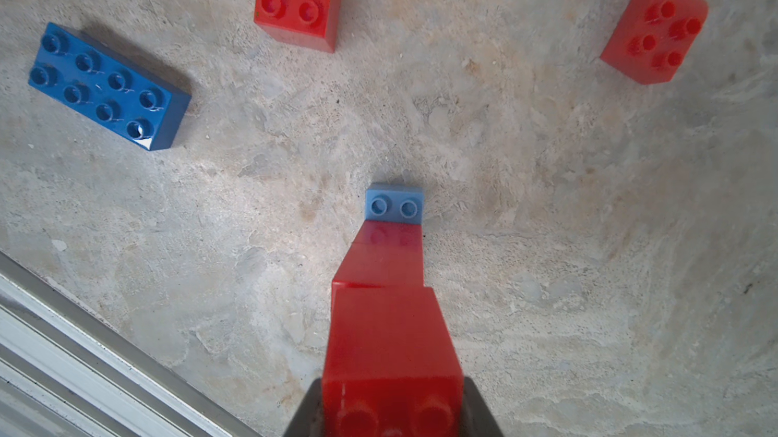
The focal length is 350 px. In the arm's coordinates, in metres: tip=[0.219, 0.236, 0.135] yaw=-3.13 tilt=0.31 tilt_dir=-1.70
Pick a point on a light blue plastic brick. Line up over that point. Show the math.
Light blue plastic brick: pixel (393, 202)
Where the gripper would land: (394, 391)
Error right in the picture ~ 0.003 m
Error up in the picture ~ 0.029 m
Picture right, in the arm's axes = (cos(yaw), sin(yaw)) = (cos(-3.13), sin(-3.13)) = (-1.000, -0.012)
Picture up, in the arm's axes = (-sin(yaw), cos(yaw)) = (0.012, -1.000)
Move = error right * picture right + error up * picture up = 0.003 * (-1.000, -0.012) + 0.029 * (0.012, -1.000) = (-0.003, -0.029) m
Goal = tip + move = (0.219, 0.236) + (-0.003, -0.029) = (0.216, 0.207) m
Length of the move = sqrt((-0.003)**2 + (-0.029)**2) = 0.029 m
Lined up already (within 0.02 m)? 0.029 >= 0.02, so no
